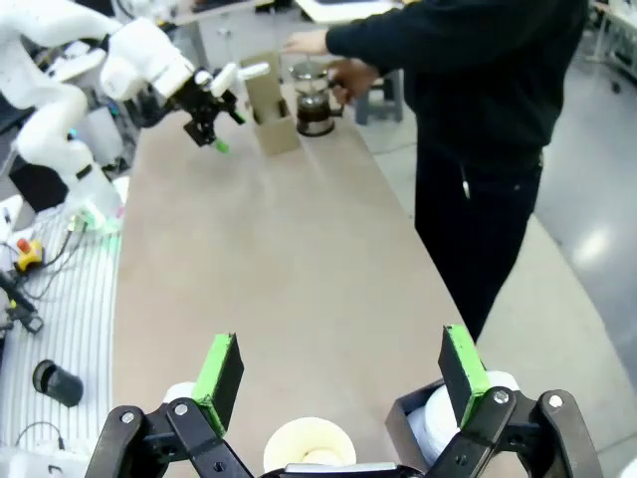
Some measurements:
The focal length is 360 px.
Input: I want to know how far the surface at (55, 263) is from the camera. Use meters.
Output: 0.883 meters
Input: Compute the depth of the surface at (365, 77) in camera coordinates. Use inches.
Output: 30.6 inches
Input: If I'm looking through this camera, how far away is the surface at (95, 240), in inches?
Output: 36.4 inches
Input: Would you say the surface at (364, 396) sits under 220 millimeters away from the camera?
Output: No
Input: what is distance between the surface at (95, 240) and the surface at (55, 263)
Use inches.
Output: 6.1 inches
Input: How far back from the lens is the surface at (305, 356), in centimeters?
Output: 54.3 centimeters
